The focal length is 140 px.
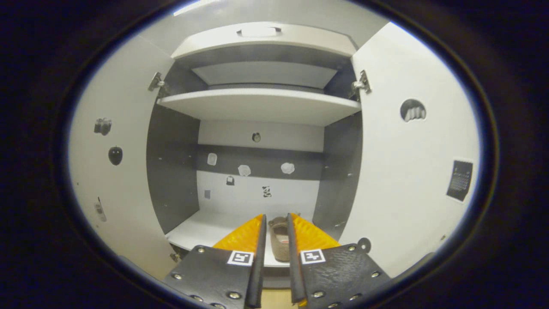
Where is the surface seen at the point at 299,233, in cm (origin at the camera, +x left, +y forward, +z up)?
(-2.1, 10.2, -7.5)

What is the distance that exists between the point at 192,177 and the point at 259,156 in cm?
29.2

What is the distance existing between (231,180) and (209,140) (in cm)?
20.2

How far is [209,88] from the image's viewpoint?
1.606ft

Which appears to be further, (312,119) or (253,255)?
(312,119)

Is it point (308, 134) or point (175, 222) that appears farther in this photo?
point (308, 134)

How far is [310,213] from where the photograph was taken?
1.733ft

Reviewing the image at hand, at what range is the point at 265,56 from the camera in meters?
0.28

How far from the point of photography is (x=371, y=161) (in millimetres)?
201

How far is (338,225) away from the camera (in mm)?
298

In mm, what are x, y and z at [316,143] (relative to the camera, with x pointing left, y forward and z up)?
(-160, 517, 63)

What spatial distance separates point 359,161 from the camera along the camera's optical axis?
10.11 inches

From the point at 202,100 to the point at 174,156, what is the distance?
228mm

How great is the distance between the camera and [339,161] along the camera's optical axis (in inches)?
14.36

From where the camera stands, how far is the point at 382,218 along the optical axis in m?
0.14

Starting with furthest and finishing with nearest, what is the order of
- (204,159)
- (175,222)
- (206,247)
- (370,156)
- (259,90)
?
1. (204,159)
2. (175,222)
3. (259,90)
4. (370,156)
5. (206,247)

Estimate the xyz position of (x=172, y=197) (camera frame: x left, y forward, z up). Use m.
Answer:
(0.332, 0.337, -0.147)

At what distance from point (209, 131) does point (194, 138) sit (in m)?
0.07

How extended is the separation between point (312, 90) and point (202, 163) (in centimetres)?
56.8

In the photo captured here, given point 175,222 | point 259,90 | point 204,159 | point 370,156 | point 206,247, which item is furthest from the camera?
point 204,159

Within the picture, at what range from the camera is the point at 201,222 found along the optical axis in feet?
1.39

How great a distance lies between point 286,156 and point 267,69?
36.2cm

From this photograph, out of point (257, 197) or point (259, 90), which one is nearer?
point (259, 90)
